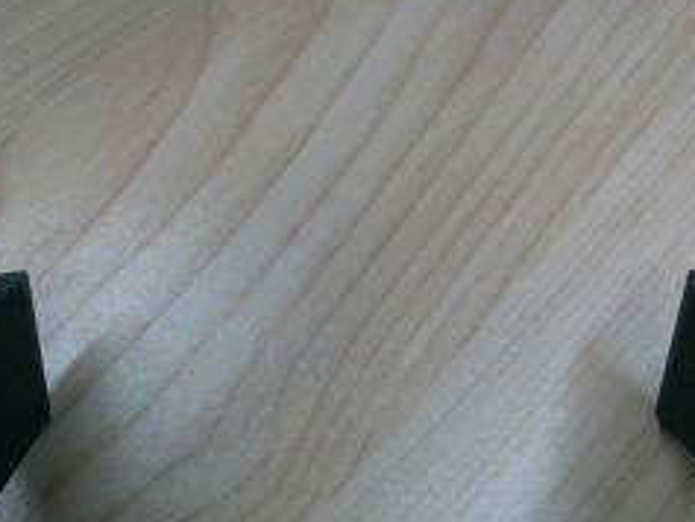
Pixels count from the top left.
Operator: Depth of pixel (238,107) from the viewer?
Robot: The depth is 4.7 in.
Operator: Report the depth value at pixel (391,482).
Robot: Estimated at 3.6 in.
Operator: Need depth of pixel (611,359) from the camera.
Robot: Looks like 4.1 in.
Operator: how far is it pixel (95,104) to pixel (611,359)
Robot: My estimate is 4.0 in.
